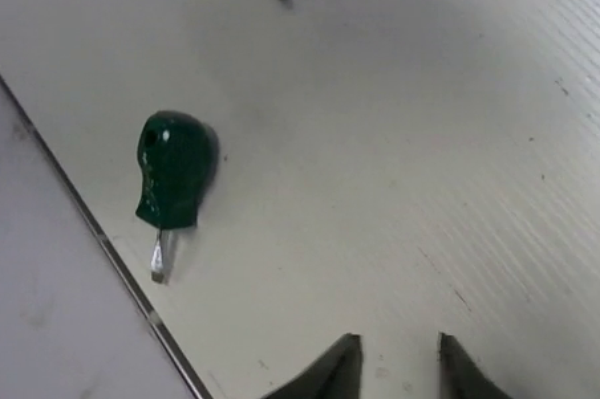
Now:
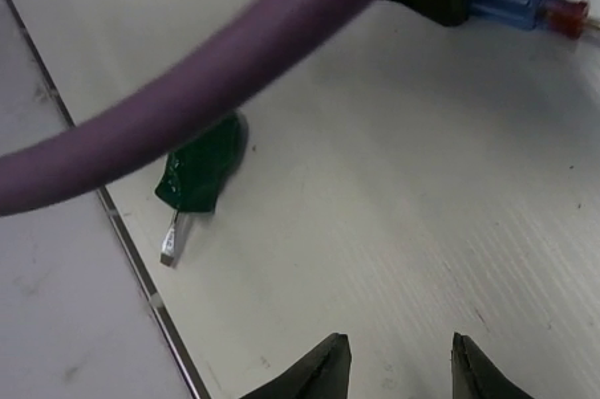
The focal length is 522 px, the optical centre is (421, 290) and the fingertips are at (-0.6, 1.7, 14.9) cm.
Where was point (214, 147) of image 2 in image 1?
[186, 163]
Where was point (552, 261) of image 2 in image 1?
[523, 235]
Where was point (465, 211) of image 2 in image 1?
[434, 195]
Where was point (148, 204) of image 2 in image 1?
[134, 226]
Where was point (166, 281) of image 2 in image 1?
[160, 298]
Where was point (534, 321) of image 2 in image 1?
[512, 295]
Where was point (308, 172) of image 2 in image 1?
[279, 175]
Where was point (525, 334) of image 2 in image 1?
[505, 309]
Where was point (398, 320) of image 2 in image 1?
[384, 310]
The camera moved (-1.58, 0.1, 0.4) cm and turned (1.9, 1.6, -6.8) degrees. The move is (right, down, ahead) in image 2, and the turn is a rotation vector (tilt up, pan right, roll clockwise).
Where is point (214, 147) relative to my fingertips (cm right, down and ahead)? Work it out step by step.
Match in image 1: (186, 163)
Lens distortion: small
Without the rotation = (186, 163) rotated by (-1.9, -1.6, 6.8) degrees = (186, 152)
Disparity in x = 186 − 214 = -28 px
Pixels from centre = 186 − 421 = -235 px
Depth = (focal length × move right − pixels from centre × move ahead) ÷ disparity = (522 × (-1.58) − (-235) × 0.4) ÷ (-28) = (-824.76 − (-94)) ÷ (-28) = -730.76 ÷ (-28) = 26.1 cm
Right of the camera = (x − centre x) × depth ÷ focal length = (214 − 421) × 26.1 ÷ 522 = -10.4 cm
Down from the camera = (y − centre y) × depth ÷ focal length = (147 − 290) × 26.1 ÷ 522 = -7.2 cm
Offset = (right, down, depth) − fingertips = (-10.4, -7.2, 26.1) − (-0.6, 1.7, 14.9) = (-9.8, -8.9, 11.2) cm
Would the fingertips close on that exact spot? no
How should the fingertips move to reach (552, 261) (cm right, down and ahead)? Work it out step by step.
Match in image 1: (523, 235)
Lens distortion: small
Without the rotation = (523, 235) rotated by (-1.9, -1.6, 6.8) degrees = (512, 264)
Disparity in x = 512 − 552 = -40 px
Pixels from centre = 512 − 421 = 91 px
Depth = (focal length × move right − pixels from centre × move ahead) ÷ disparity = (522 × (-1.58) − 91 × 0.4) ÷ (-40) = (-824.76 − 36.4) ÷ (-40) = -861.16 ÷ (-40) = 21.5 cm
Right of the camera = (x − centre x) × depth ÷ focal length = (552 − 421) × 21.5 ÷ 522 = 5.4 cm
Down from the camera = (y − centre y) × depth ÷ focal length = (261 − 290) × 21.5 ÷ 522 = -1.2 cm
Offset = (right, down, depth) − fingertips = (5.4, -1.2, 21.5) − (-0.6, 1.7, 14.9) = (6.0, -2.9, 6.6) cm
Would the fingertips close on that exact spot? no
